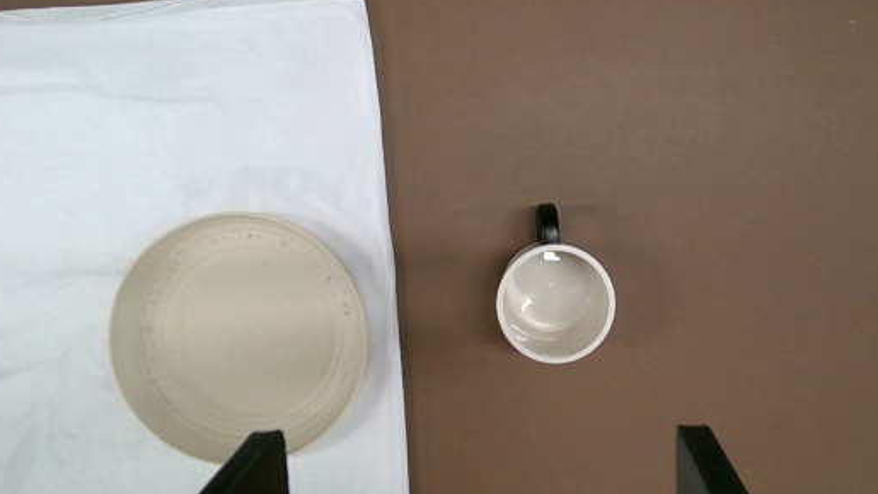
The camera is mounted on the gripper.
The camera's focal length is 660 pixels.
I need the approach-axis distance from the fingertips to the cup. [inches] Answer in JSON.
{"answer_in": 17.1}
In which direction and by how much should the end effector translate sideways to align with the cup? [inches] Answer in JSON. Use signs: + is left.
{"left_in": -1.8}
